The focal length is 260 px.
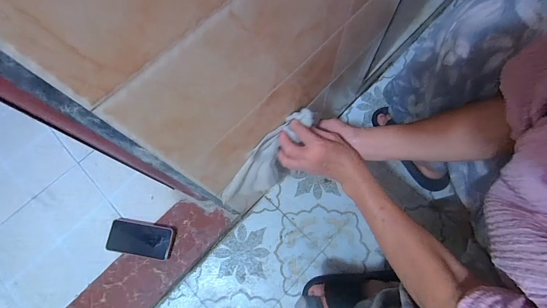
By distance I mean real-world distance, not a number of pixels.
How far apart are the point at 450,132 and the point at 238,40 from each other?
353mm

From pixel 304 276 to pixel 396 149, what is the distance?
1.318 feet

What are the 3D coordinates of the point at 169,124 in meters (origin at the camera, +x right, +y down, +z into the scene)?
(-0.089, -0.025, 0.224)

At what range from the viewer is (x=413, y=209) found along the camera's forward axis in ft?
2.30

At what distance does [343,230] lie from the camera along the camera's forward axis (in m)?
0.69

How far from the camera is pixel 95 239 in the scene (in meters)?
0.65

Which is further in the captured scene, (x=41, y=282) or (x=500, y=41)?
(x=41, y=282)

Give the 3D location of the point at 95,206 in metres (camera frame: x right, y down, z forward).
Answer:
(-0.460, 0.135, 0.673)

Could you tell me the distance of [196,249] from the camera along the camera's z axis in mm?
646

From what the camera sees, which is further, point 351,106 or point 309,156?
point 351,106

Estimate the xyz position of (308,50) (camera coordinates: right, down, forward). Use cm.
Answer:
(4.5, -13.3, 33.6)

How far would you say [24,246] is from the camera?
25.93 inches

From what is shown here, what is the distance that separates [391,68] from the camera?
0.84 m

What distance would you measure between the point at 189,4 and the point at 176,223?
1.975 ft

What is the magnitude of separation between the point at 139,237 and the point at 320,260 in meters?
0.46

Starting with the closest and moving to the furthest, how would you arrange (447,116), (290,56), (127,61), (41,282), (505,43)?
(127,61)
(290,56)
(505,43)
(447,116)
(41,282)

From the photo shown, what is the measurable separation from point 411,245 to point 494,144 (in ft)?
0.63

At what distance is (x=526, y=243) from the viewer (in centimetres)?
23.2

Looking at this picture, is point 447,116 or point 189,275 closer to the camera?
point 447,116

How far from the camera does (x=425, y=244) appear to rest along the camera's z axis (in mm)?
333

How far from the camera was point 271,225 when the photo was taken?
0.70 m

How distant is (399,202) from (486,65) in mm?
437

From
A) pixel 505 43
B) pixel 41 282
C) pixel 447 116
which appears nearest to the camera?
pixel 505 43
